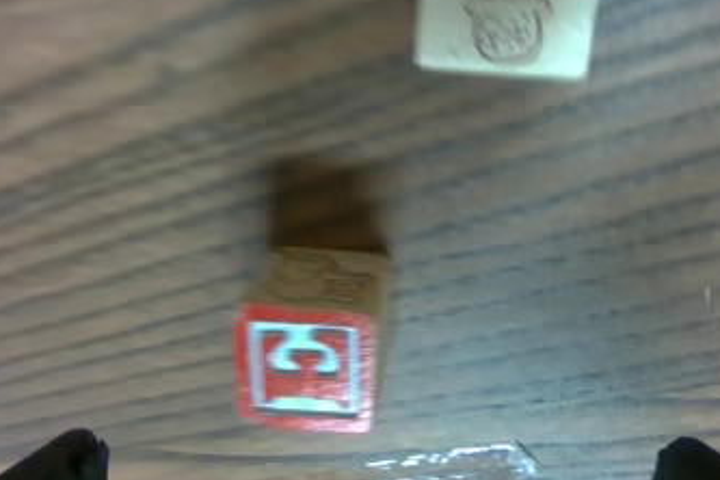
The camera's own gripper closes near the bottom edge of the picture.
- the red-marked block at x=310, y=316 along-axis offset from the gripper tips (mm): 51
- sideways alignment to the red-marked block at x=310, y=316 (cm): left: 1.8
